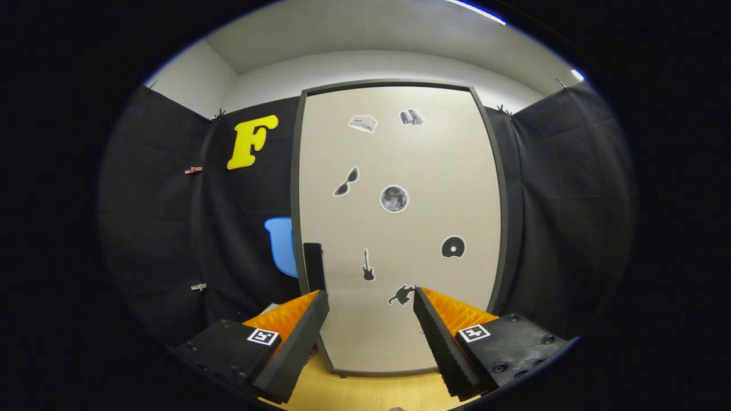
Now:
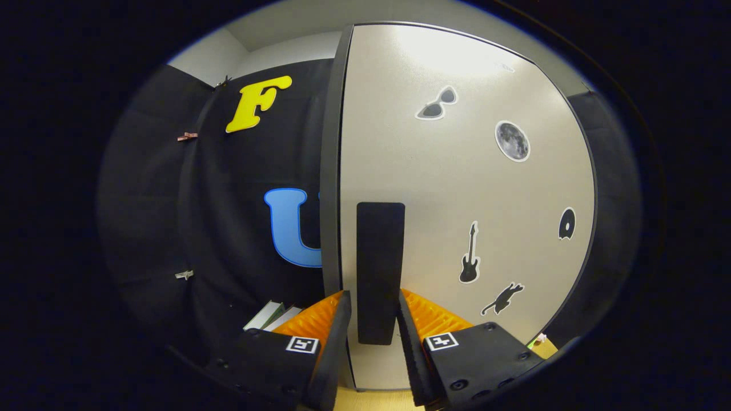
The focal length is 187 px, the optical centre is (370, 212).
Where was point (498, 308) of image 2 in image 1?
[401, 301]
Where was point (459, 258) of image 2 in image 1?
[360, 267]
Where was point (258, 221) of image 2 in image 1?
[261, 243]
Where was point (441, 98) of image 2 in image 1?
[348, 179]
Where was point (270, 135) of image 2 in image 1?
[264, 172]
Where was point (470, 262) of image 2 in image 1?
[367, 270]
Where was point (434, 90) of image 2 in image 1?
[345, 172]
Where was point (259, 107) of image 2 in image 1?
[253, 147]
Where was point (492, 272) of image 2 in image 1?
[388, 277]
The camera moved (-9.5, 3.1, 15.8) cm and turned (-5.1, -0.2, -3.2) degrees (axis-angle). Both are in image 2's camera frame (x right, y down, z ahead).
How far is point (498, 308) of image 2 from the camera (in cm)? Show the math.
In image 1: (401, 301)
Lens distortion: too large to triangulate
Estimated depth ~ 14.2 cm
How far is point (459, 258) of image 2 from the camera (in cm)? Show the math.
In image 1: (360, 267)
Lens distortion: too large to triangulate
Estimated depth ~ 14.3 cm
